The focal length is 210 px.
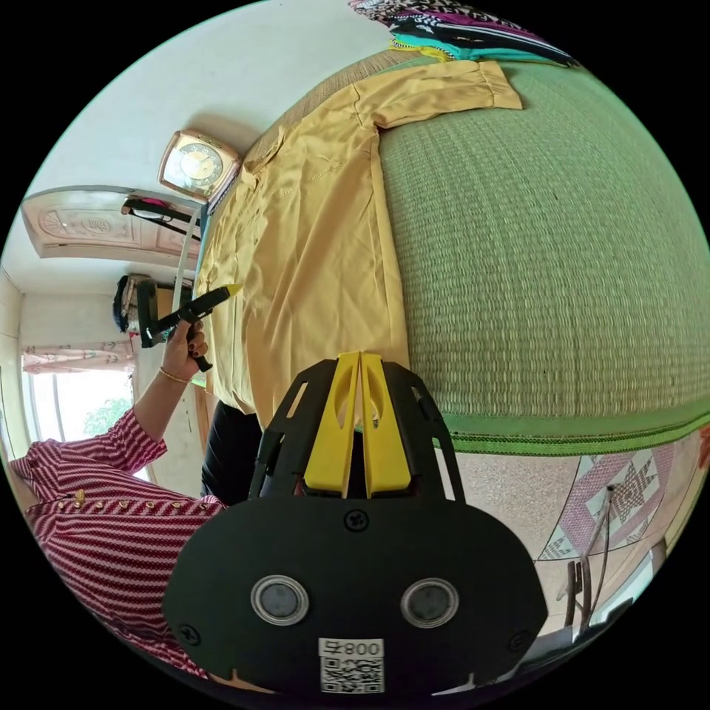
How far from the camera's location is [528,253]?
119mm

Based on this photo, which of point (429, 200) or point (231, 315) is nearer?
point (429, 200)

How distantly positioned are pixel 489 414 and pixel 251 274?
1.438 ft

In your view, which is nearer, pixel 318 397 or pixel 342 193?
pixel 318 397

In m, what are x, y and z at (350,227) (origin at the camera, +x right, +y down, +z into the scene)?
(-0.009, -0.160, 0.220)

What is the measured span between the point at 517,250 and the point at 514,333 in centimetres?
7.1

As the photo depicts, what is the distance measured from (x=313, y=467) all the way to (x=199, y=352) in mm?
350

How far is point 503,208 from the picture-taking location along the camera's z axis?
0.416ft

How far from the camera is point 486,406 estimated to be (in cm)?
13.7

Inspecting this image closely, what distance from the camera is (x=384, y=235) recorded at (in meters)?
0.189

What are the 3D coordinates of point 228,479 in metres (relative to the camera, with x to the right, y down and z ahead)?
(-0.317, 0.291, 0.400)

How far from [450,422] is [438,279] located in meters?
0.121

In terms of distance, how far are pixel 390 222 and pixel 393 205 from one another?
2.3 cm

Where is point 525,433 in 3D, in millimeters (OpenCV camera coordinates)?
(125, 54, 119)

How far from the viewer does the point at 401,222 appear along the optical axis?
186 mm

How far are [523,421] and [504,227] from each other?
159mm

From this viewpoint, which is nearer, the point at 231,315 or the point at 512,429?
the point at 512,429

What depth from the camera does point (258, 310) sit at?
0.330 m

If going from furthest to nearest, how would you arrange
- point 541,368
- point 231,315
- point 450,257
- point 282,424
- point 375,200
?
point 231,315, point 375,200, point 450,257, point 541,368, point 282,424

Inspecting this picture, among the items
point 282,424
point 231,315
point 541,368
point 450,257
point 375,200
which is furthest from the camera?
point 231,315

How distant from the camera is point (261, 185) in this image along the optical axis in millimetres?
394

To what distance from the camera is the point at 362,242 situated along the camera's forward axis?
0.686 ft

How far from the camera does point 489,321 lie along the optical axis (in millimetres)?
140
